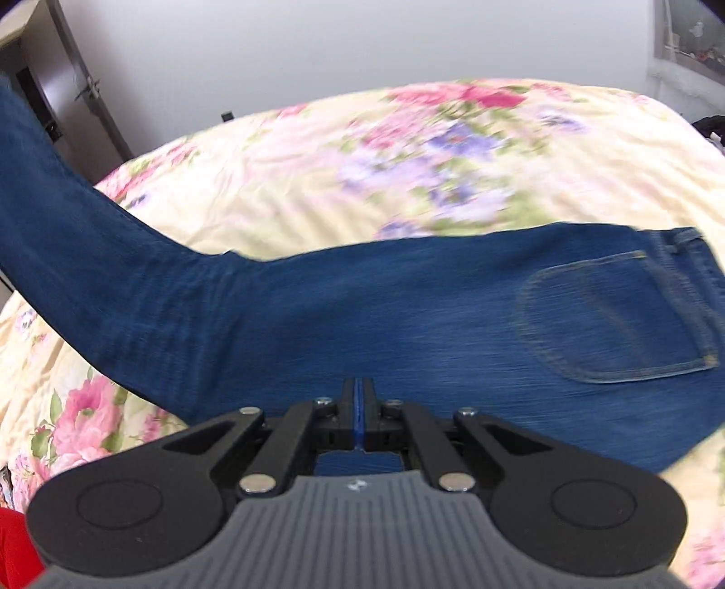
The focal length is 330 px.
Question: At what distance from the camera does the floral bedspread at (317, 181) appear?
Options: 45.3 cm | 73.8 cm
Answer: 45.3 cm

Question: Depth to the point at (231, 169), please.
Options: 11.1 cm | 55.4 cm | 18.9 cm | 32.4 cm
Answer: 55.4 cm

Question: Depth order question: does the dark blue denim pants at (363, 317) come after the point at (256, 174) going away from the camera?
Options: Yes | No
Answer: No

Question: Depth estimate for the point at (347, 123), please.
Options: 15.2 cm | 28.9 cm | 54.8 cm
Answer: 54.8 cm

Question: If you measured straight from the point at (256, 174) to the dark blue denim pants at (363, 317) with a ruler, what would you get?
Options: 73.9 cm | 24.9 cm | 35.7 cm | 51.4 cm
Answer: 35.7 cm

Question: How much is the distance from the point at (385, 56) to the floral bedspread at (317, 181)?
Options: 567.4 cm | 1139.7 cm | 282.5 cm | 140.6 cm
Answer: 140.6 cm

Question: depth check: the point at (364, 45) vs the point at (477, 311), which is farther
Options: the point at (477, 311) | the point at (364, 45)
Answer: the point at (364, 45)

